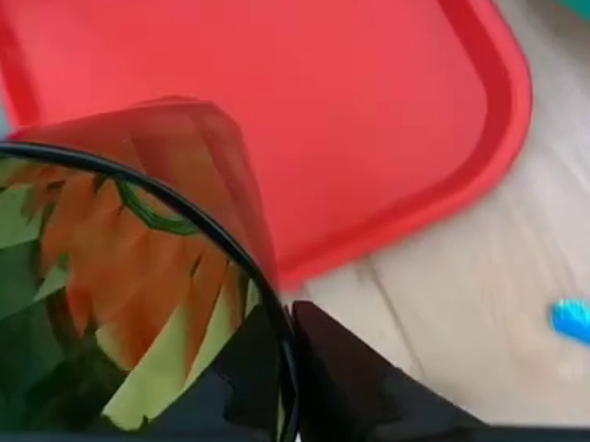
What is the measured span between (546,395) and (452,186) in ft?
0.396

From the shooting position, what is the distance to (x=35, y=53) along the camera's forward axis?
0.441 metres

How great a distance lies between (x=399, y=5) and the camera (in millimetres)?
319

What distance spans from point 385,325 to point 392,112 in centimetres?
12.8

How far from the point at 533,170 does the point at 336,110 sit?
4.57 inches

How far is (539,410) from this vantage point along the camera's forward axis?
0.290m

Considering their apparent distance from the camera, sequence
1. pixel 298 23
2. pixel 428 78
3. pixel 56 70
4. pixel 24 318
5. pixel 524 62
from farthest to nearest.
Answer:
pixel 56 70 → pixel 298 23 → pixel 428 78 → pixel 524 62 → pixel 24 318

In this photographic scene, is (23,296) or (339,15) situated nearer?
(23,296)

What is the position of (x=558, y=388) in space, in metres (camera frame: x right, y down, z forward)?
(0.137, 0.088, 0.287)

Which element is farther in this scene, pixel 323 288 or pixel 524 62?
pixel 323 288

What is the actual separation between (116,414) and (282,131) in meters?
0.247

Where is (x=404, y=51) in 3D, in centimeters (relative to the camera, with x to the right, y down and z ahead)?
(6.3, -9.9, 31.7)

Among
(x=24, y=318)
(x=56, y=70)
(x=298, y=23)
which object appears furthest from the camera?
(x=56, y=70)

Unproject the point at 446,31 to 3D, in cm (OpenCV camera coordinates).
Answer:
(8.4, -10.7, 30.8)

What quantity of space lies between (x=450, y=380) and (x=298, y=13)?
0.246m

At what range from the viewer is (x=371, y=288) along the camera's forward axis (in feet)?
1.062

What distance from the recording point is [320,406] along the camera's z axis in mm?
75

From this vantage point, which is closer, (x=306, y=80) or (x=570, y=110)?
(x=570, y=110)

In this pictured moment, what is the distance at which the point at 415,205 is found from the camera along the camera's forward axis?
12.03 inches

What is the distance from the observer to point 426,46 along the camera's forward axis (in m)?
0.312

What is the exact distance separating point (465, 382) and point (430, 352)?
0.024 metres

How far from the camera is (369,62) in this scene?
0.325 meters

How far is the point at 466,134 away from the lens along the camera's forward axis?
30.3 cm
